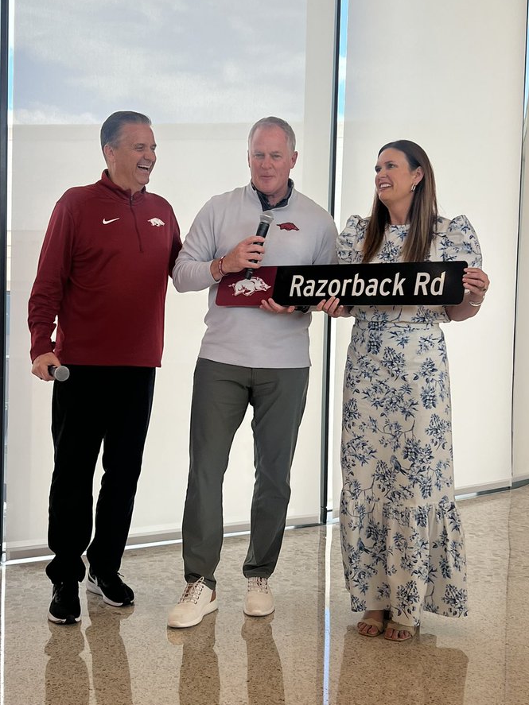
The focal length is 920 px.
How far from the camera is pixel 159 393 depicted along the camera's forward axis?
12.0ft

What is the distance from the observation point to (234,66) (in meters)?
3.74

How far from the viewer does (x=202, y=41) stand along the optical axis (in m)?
3.65

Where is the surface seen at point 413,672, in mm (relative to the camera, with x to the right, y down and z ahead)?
(388, 836, 2397)

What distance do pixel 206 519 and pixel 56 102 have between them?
64.5 inches

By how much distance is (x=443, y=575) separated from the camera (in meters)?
2.60

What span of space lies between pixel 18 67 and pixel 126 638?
200cm

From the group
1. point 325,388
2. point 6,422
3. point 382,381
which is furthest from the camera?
point 325,388

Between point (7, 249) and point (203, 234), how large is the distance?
0.88 m

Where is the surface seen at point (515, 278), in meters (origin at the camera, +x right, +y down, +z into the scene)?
(1.34, -0.40, 4.93)

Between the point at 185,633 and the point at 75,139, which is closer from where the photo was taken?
the point at 185,633

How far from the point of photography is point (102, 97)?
3432mm

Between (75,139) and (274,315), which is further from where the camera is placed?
(75,139)

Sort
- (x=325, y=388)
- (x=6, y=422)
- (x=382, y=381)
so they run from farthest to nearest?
1. (x=325, y=388)
2. (x=6, y=422)
3. (x=382, y=381)

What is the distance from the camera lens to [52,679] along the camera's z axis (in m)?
2.29

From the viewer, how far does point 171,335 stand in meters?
3.66

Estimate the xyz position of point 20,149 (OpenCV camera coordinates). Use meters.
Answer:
(-0.87, -0.72, 3.27)

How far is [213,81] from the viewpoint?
12.1 feet

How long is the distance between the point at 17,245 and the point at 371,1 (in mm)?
2006

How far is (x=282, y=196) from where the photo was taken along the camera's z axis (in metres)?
2.76

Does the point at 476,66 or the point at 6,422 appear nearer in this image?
the point at 6,422

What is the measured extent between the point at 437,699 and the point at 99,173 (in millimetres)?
2173

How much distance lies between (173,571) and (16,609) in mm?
636
